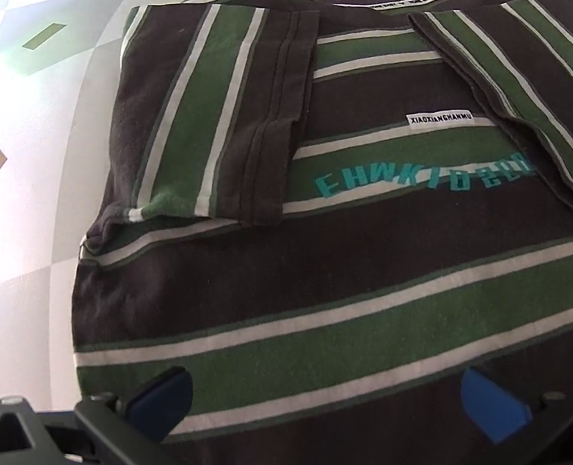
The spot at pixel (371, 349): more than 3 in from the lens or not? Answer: Yes.
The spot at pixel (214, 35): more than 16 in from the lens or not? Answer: No.
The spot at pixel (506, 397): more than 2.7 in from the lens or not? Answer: Yes.
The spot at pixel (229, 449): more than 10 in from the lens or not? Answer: No.
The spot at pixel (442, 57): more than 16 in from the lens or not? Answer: No.
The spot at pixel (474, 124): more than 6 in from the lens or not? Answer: Yes.
